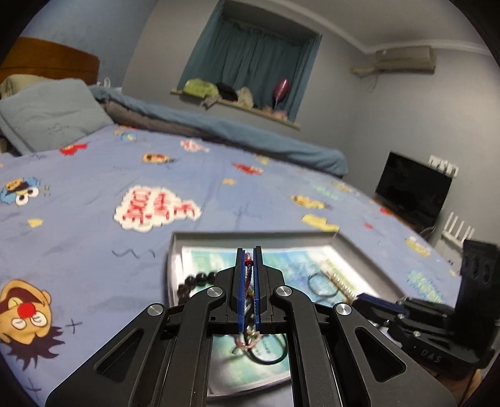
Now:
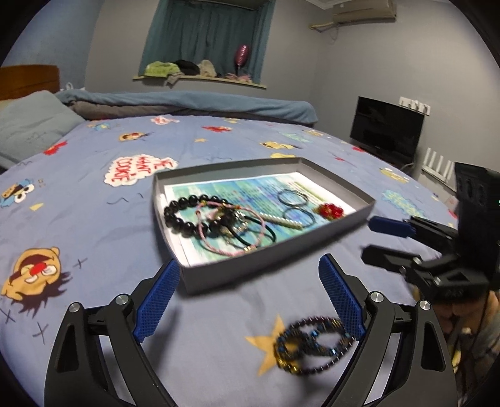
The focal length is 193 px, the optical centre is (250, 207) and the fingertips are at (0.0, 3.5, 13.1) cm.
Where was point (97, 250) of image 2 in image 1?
[94, 317]
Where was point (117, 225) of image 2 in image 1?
[121, 290]
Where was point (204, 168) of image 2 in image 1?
[231, 236]
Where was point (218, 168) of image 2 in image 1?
[248, 237]
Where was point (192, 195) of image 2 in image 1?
[213, 271]
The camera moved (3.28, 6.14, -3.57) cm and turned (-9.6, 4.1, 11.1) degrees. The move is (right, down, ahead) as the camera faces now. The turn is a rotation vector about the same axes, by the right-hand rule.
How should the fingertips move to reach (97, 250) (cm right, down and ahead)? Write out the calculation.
In image 1: (94, 317)
Lens distortion: too large to triangulate
Depth ≈ 15.3 cm
Right of the camera ≈ -16.2 cm
Down from the camera ≈ 4.6 cm
From the fingertips = (right, down, depth) − fingertips = (-16.2, 4.6, 15.3) − (0.0, 3.5, 13.1) = (-16.2, 1.1, 2.2) cm
Between the fingers? no
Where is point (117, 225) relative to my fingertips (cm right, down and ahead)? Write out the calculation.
In image 1: (121, 290)
Lens distortion: too large to triangulate
Depth ≈ 18.8 cm
Right of the camera ≈ -15.6 cm
Down from the camera ≈ 2.2 cm
From the fingertips = (right, down, depth) − fingertips = (-15.6, 2.2, 18.8) − (0.0, 3.5, 13.1) = (-15.6, -1.3, 5.7) cm
Between the fingers? no
